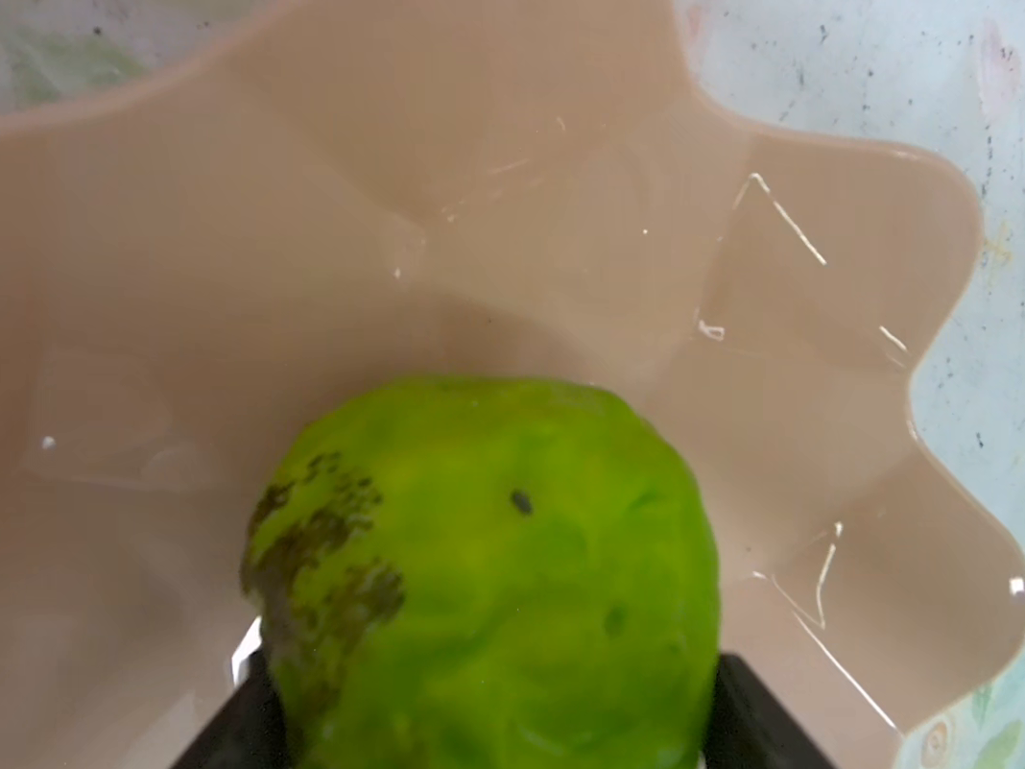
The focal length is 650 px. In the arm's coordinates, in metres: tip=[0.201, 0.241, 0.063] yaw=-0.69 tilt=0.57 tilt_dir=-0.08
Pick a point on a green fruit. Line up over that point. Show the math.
Green fruit: pixel (482, 560)
Spot straight below the gripper: (491, 694)
Gap right in the image ≈ -0.008 m
Gap up in the image ≈ 0.027 m
Image right, in the arm's axes = (cos(yaw), sin(yaw)) = (cos(-0.69), sin(-0.69)) = (0.771, -0.637)
Image up, in the arm's axes = (-sin(yaw), cos(yaw)) = (0.637, 0.771)
Move = gap right × image right + gap up × image up = -0.008 × (0.771, -0.637) + 0.027 × (0.637, 0.771) = (0.011, 0.026) m
Goal = tip + move = (0.201, 0.241) + (0.011, 0.026) = (0.212, 0.267) m
Length of the move = √(0.011² + 0.026²) = 0.028 m
Lined up before the move (within 0.02 m)? 0.028 ≥ 0.02, so no
